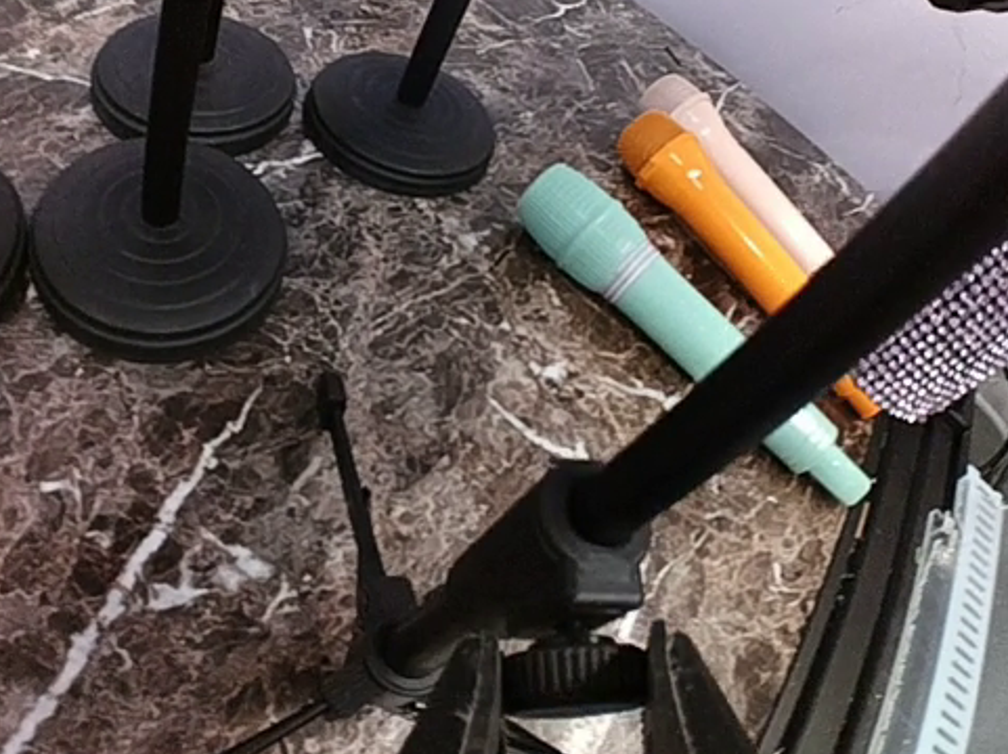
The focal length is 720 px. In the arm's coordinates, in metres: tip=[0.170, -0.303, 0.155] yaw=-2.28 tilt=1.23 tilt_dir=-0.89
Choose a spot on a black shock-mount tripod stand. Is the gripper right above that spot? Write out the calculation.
Black shock-mount tripod stand: at (541, 585)
Going straight down, the gripper lands at: (359, 752)
Offset right in the picture ≈ -0.008 m (as if seen from straight overhead; perspective puts the point's pixel right of the landing spot)
Offset up in the picture ≈ 0.010 m
Picture right, in the arm's axes = (cos(yaw), sin(yaw)) = (cos(-2.28), sin(-2.28)) = (-0.651, -0.759)
Picture up, in the arm's axes = (-sin(yaw), cos(yaw)) = (0.759, -0.651)
Move = offset right × picture right + offset up × picture up = -0.008 × (-0.651, -0.759) + 0.010 × (0.759, -0.651) = (0.013, 0.000) m
New position = tip + move = (0.170, -0.303) + (0.013, 0.000) = (0.183, -0.303) m
Length of the move = √(0.013² + 0.000²) = 0.013 m
Lined up (within 0.02 m)? 0.013 < 0.02, so yes
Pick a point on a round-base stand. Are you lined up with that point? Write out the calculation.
Round-base stand: at (434, 147)
Going straight down, the gripper lands at: (359, 752)
Offset right in the picture ≈ -0.010 m (as if seen from straight overhead; perspective puts the point's pixel right of the landing spot)
Offset up in the picture ≈ 0.281 m
Picture right, in the arm's axes = (cos(yaw), sin(yaw)) = (cos(-2.28), sin(-2.28)) = (-0.651, -0.759)
Picture up, in the arm's axes = (-sin(yaw), cos(yaw)) = (0.759, -0.651)
Move = offset right × picture right + offset up × picture up = -0.010 × (-0.651, -0.759) + 0.281 × (0.759, -0.651) = (0.220, -0.175) m
New position = tip + move = (0.170, -0.303) + (0.220, -0.175) = (0.390, -0.478) m
Length of the move = √(0.220² + (-0.175)²) = 0.281 m
Lined up (within 0.02 m)? 0.281 ≥ 0.02, so no
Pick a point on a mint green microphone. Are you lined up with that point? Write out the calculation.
Mint green microphone: at (573, 218)
Going straight down, the gripper lands at: (359, 752)
Offset right in the picture ≈ 0.059 m
Offset up in the picture ≈ 0.239 m
Picture right, in the arm's axes = (cos(yaw), sin(yaw)) = (cos(-2.28), sin(-2.28)) = (-0.651, -0.759)
Picture up, in the arm's axes = (-sin(yaw), cos(yaw)) = (0.759, -0.651)
Move = offset right × picture right + offset up × picture up = 0.059 × (-0.651, -0.759) + 0.239 × (0.759, -0.651) = (0.143, -0.200) m
New position = tip + move = (0.170, -0.303) + (0.143, -0.200) = (0.313, -0.503) m
Length of the move = √(0.143² + (-0.200)²) = 0.246 m
Lined up (within 0.02 m)? 0.246 ≥ 0.02, so no
